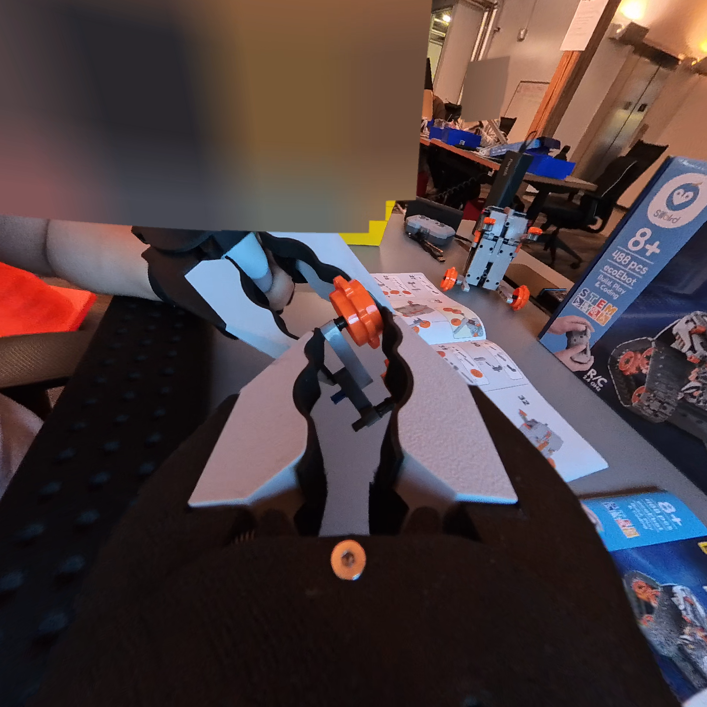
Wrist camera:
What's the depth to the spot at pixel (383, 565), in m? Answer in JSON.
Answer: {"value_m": 0.050}
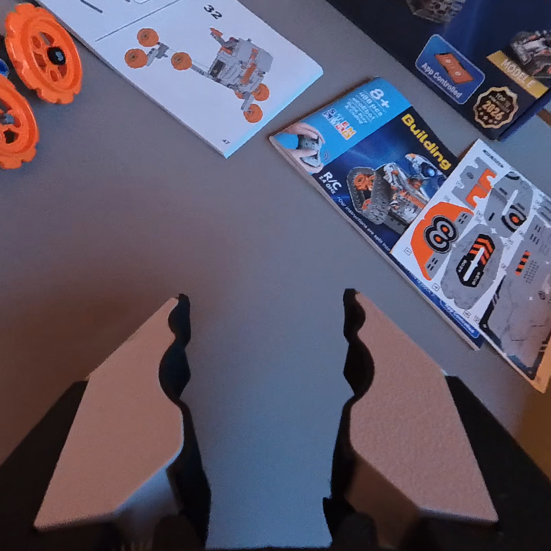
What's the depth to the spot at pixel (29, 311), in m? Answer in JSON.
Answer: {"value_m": 0.154}
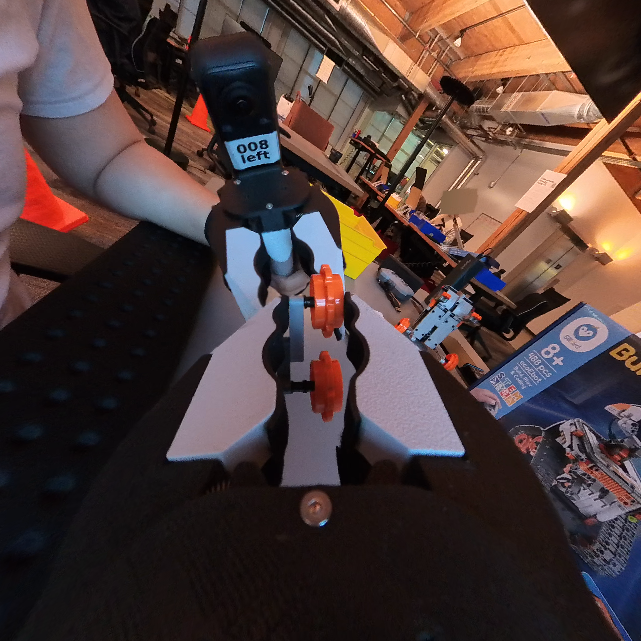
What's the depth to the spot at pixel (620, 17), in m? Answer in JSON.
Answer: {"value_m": 2.064}
